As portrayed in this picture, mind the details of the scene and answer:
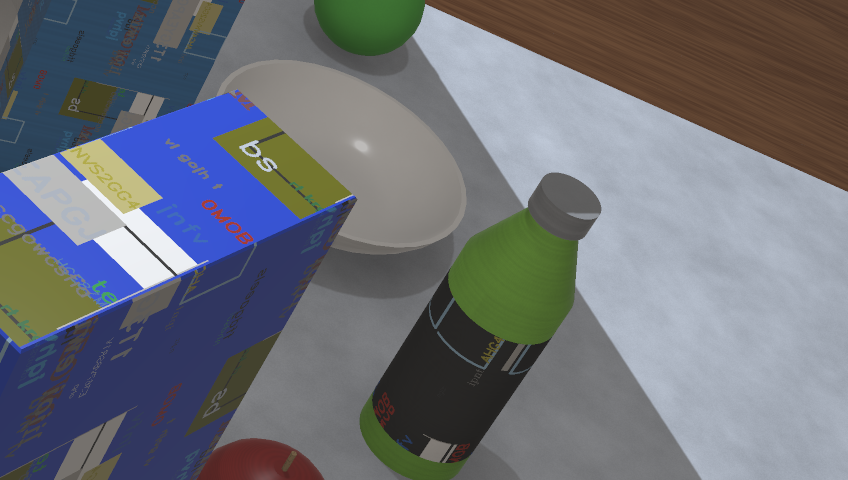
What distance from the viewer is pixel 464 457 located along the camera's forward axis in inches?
37.26

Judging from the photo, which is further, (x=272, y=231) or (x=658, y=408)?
(x=658, y=408)

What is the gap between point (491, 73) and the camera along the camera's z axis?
4.137 feet

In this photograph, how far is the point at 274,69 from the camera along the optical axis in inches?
43.06

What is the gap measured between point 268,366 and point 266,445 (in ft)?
0.427

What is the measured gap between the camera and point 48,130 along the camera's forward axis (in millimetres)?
939

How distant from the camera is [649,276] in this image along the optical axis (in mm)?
1169

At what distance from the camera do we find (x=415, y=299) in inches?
41.34

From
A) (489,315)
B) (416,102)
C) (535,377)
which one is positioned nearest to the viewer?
(489,315)

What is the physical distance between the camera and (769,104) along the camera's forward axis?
2.857 m

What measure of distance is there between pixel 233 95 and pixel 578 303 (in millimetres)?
458

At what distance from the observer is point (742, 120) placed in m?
2.782

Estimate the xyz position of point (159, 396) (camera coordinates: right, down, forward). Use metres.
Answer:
(-0.089, 0.053, 0.667)

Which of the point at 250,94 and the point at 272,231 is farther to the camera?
the point at 250,94

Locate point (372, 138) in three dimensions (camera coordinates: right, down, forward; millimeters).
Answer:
(-29, -57, 1117)

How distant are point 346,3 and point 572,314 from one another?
22.7cm

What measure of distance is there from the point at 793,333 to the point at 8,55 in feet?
1.678

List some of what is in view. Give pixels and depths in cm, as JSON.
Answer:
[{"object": "bottle", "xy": [480, 334], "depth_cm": 89.1}]
